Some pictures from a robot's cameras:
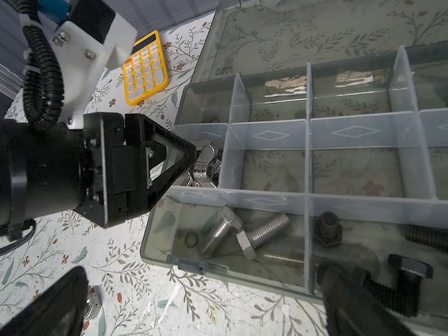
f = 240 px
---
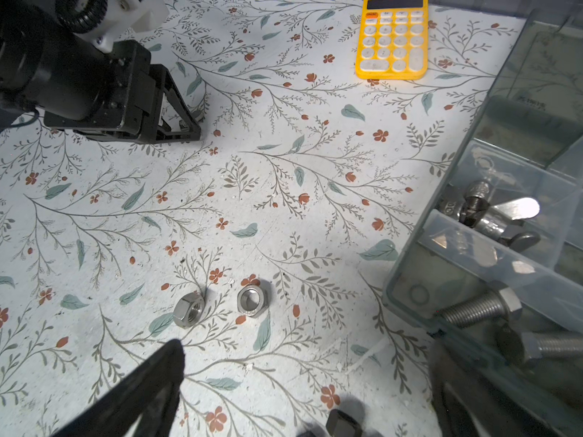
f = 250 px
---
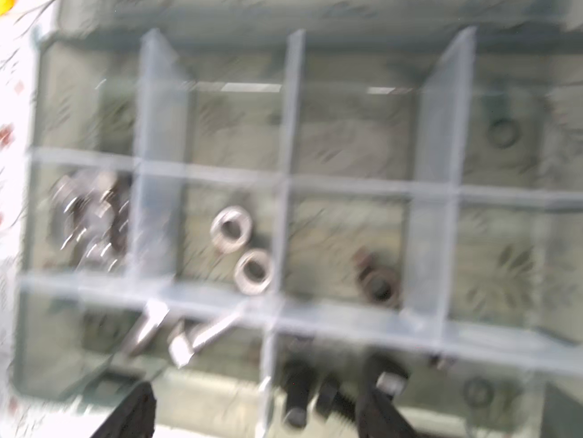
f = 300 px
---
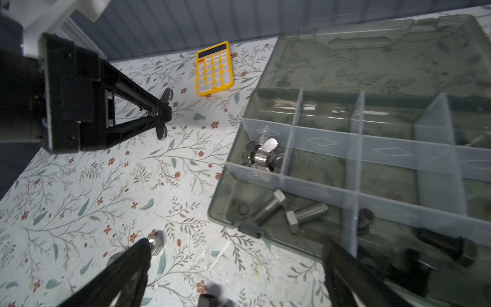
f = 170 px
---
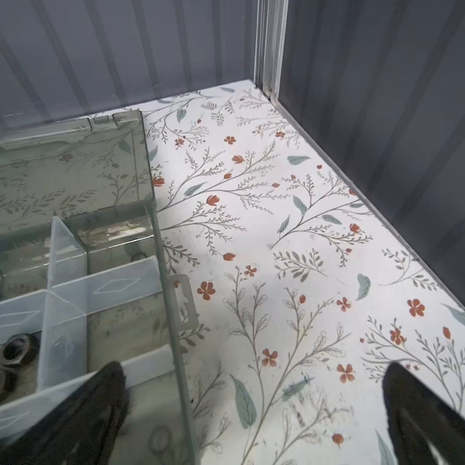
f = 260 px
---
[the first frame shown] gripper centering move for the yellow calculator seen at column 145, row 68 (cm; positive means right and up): (-10.3, 1.0)
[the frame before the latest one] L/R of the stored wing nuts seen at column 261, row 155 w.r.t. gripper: right
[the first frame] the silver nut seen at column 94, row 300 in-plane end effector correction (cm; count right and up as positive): (-12.6, -18.6)
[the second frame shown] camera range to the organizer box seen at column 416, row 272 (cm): 21.0
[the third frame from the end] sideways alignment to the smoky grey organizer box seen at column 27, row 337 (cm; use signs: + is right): -13.3
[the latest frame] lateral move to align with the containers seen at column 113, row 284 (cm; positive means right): -10.8
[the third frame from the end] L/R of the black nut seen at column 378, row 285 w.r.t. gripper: right
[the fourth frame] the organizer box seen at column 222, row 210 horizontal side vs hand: left
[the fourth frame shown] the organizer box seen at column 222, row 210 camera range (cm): 24.0
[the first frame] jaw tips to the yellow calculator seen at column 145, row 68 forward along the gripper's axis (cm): 37.6
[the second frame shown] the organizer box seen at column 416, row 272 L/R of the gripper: right
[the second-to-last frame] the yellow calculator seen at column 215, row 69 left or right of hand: left
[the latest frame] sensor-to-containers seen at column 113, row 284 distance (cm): 20.4
